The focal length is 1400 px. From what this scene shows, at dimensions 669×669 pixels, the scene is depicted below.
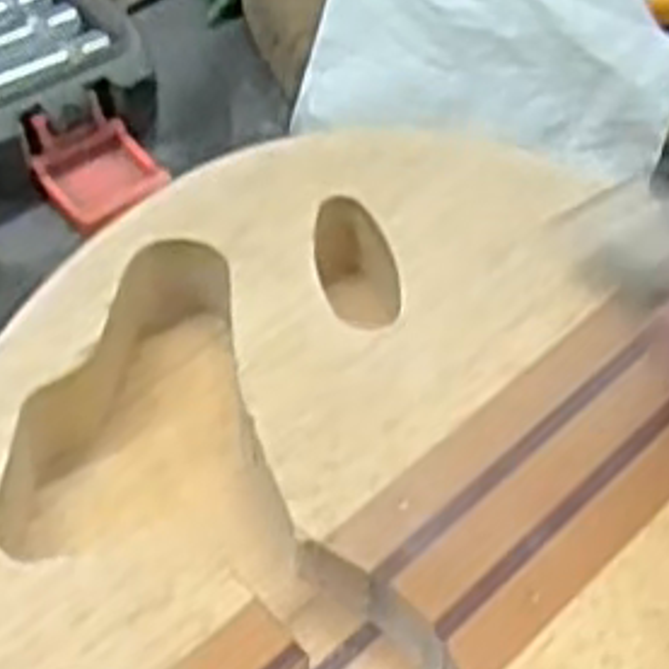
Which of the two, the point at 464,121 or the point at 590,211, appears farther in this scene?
the point at 464,121

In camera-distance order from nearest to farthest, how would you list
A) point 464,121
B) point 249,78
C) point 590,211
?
1. point 590,211
2. point 464,121
3. point 249,78

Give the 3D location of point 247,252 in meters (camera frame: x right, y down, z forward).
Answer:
(-0.025, -0.024, 0.421)

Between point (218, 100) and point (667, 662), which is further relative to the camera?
point (218, 100)

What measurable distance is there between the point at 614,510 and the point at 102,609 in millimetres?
129

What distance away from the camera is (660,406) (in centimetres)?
37.3

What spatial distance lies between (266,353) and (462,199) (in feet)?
0.290

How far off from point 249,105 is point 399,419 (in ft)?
0.662

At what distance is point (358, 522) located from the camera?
350mm

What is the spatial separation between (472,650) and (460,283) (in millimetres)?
128

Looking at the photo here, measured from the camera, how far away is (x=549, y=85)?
495mm

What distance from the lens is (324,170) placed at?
44.7 cm

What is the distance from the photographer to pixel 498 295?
1.342ft

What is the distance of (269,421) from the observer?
37.5cm

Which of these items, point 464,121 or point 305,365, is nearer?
point 305,365

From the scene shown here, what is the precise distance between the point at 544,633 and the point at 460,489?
0.049 meters

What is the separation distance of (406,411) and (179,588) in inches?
3.18

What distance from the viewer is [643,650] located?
1.055 feet

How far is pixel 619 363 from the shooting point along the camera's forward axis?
15.19 inches

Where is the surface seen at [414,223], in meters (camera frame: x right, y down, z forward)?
(0.024, -0.034, 0.430)

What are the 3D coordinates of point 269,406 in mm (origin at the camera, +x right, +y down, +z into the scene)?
(-17, 20, 378)

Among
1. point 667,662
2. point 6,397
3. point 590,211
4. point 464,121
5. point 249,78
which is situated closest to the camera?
point 667,662

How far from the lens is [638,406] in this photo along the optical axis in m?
0.374
